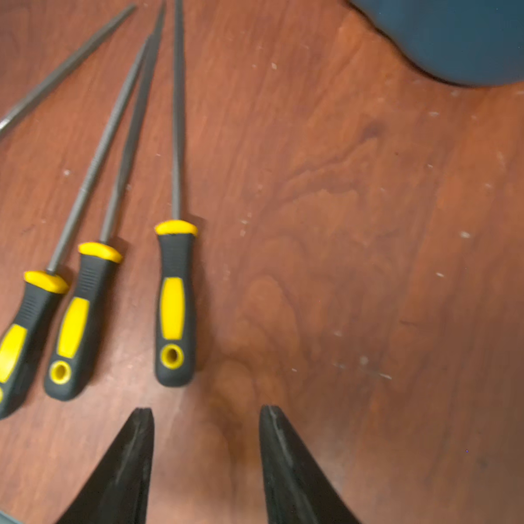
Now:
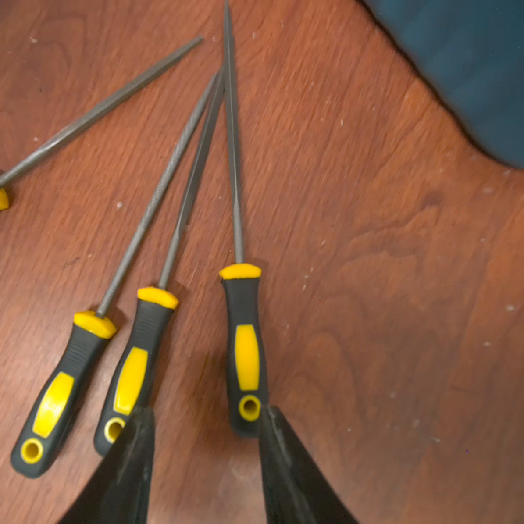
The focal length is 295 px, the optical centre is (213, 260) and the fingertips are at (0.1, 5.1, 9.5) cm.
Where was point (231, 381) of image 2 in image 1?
[157, 330]
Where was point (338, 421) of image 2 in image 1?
[282, 362]
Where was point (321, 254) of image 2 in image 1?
[258, 199]
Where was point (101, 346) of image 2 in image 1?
[53, 300]
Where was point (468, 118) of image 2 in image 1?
[399, 40]
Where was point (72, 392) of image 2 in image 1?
[26, 341]
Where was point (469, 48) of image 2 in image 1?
out of view
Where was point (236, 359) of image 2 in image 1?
[161, 310]
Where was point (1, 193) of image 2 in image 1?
out of view
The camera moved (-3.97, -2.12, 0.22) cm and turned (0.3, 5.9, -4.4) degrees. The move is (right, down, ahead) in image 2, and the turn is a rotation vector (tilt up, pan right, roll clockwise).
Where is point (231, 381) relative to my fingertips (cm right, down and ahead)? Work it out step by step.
Match in image 1: (157, 330)
Lens distortion: small
With the camera's turn undone = (157, 330) rotated by (-0.3, -5.9, 4.4) degrees = (119, 328)
Parallax in x = 119 - 231 = -112 px
Pixels from centre = 119 - 213 = -94 px
Depth = (focal length * move right - pixels from centre * move ahead) / parallax = (295 * (-3.97) - (-94) * 0.22) / (-112) = (-1171.15 - (-20.68)) / (-112) = -1150.47 / (-112) = 10.3 cm
Right of the camera ≈ 0.6 cm
Down from the camera ≈ 3.9 cm
Offset = (right, down, depth) - fingertips = (0.6, 3.9, 10.3) - (0.1, 5.1, 9.5) = (0.5, -1.2, 0.8) cm
Would closing now pinch that exact spot? maybe
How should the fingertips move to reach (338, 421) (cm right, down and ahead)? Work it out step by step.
Match in image 1: (282, 362)
Lens distortion: small
With the camera's turn undone = (282, 362) rotated by (-0.3, -5.9, 4.4) degrees = (243, 366)
Parallax in x = 243 - 338 = -95 px
Pixels from centre = 243 - 213 = 30 px
Depth = (focal length * move right - pixels from centre * move ahead) / parallax = (295 * (-3.97) - 30 * 0.22) / (-95) = (-1171.15 - 6.6) / (-95) = -1177.75 / (-95) = 12.4 cm
Right of the camera ≈ 5.3 cm
Down from the camera ≈ 6.3 cm
Offset = (right, down, depth) - fingertips = (5.3, 6.3, 12.4) - (0.1, 5.1, 9.5) = (5.2, 1.2, 2.9) cm
Would closing now pinch that exact spot? no
